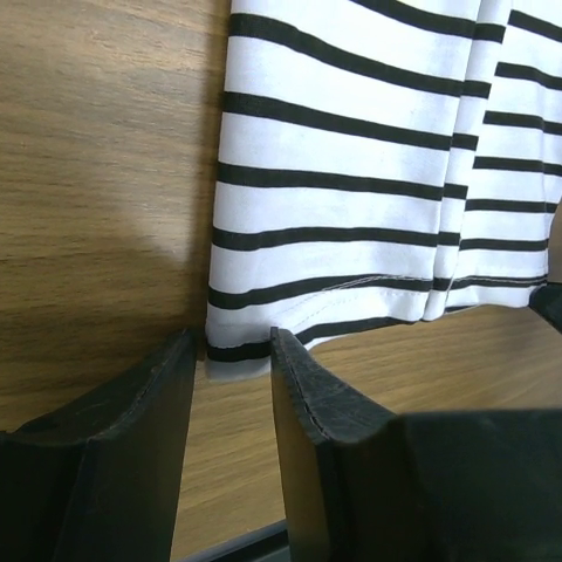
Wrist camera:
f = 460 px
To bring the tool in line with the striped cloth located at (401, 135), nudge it right.
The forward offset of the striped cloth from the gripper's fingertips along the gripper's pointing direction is 6.2 cm.
